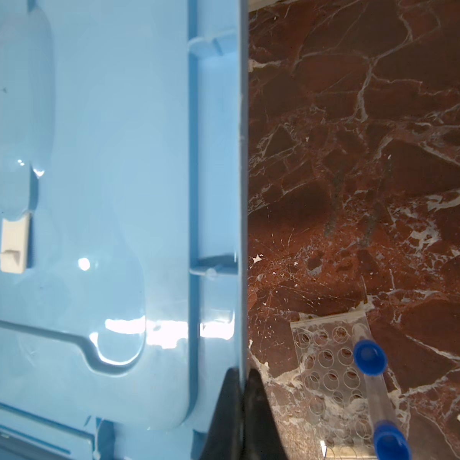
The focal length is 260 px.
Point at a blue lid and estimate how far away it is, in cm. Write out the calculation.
Pixel: (369, 357)
Endpoints: (357, 366), (382, 349)
Span in the image = sqrt((382 - 357)^2 + (366 - 349)^2) = 30 px
Physical span ≈ 1.6 cm
Depth = focal length * physical span / span in the image = 260 * 1.6 / 30 = 13.9 cm
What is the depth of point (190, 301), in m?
0.098
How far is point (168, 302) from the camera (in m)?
0.103
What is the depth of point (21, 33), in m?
0.126
